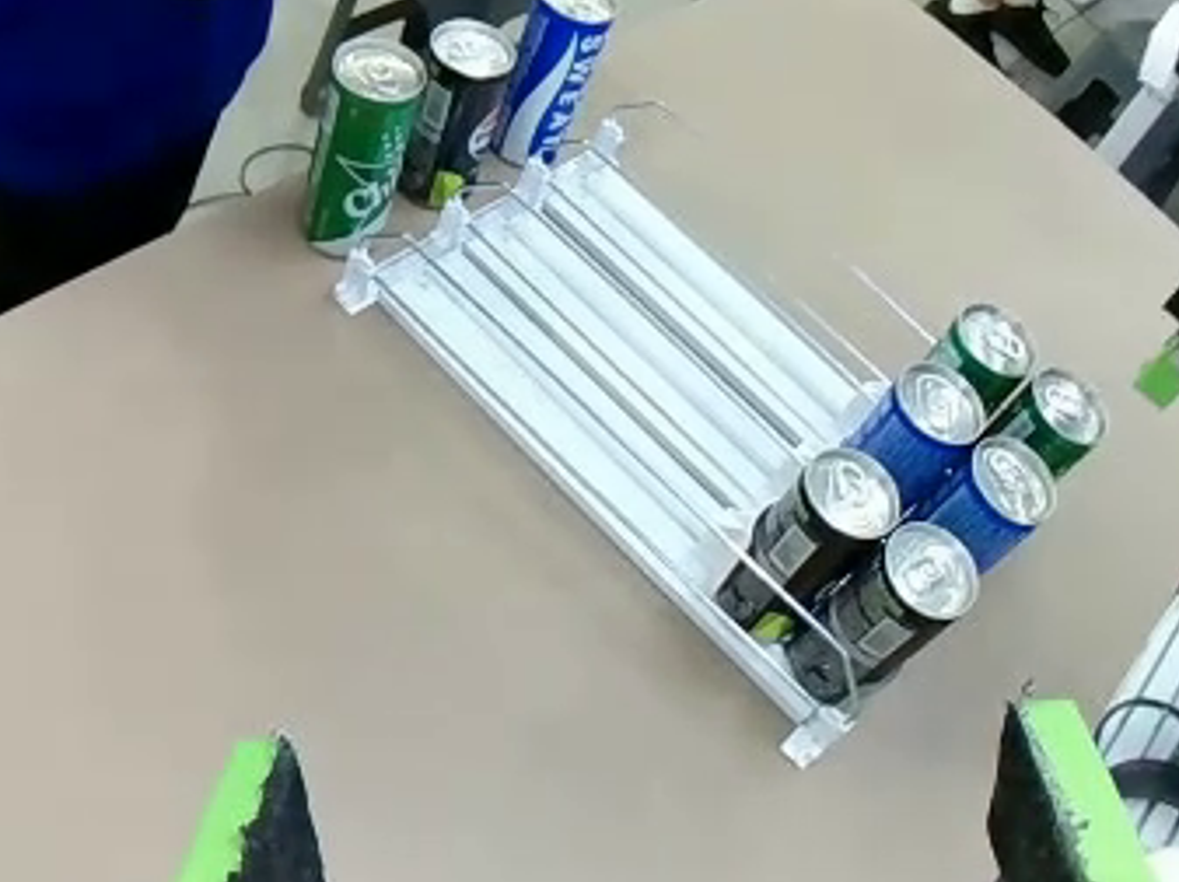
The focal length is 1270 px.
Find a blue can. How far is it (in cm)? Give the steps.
Position in the image: (998, 502)
Edges: (959, 539), (1036, 457)
Apparent size = sqrt((1036 - 959)^2 + (539 - 457)^2) = 112 px
True size: about 5.9 cm
Depth = focal length * true size / apparent size = 1270 * 5.9 / 112 = 66.9 cm
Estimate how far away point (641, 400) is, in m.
0.754
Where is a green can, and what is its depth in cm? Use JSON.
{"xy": [1054, 414], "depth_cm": 65.7}
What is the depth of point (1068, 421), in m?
0.655
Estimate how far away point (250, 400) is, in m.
0.677
